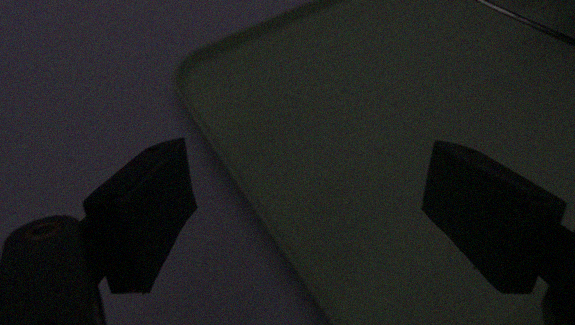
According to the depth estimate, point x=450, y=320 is 0.151 m from the camera.
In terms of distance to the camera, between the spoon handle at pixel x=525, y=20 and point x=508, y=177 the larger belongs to the spoon handle at pixel x=525, y=20.
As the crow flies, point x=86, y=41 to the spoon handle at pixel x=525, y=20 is 0.391 m.
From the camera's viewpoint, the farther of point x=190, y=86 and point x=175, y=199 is point x=190, y=86.
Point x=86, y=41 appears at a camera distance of 0.262 m.
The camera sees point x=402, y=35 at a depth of 0.263 m.
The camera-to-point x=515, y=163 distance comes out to 0.199 m.
